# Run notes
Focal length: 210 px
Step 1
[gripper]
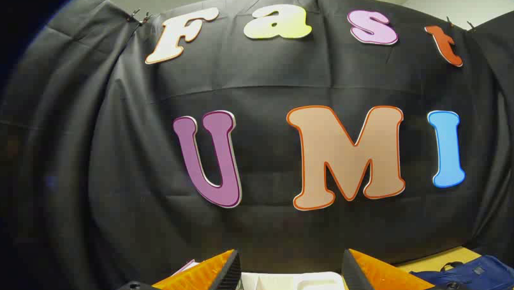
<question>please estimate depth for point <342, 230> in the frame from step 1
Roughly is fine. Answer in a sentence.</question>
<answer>It's about 52 centimeters away.</answer>
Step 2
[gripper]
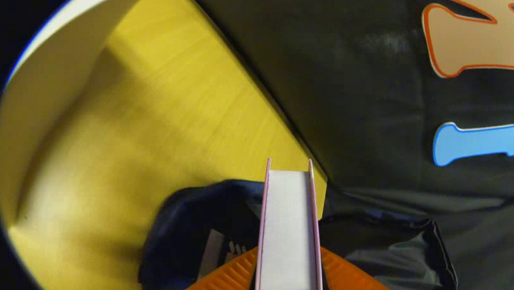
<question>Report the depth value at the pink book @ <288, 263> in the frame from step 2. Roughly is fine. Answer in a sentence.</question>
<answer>It's roughly 10 centimeters from the lens.</answer>
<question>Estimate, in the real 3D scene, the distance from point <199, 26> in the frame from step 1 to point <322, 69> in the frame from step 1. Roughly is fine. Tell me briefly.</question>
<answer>Looks like 61 centimeters.</answer>
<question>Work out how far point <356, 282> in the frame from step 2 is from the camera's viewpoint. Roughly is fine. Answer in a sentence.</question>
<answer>I'd say 7 centimeters.</answer>
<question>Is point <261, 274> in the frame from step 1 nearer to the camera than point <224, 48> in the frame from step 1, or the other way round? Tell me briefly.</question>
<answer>Looks like point <261, 274> in the frame from step 1.</answer>
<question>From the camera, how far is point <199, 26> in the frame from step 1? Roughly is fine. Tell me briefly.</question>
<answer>About 76 centimeters.</answer>
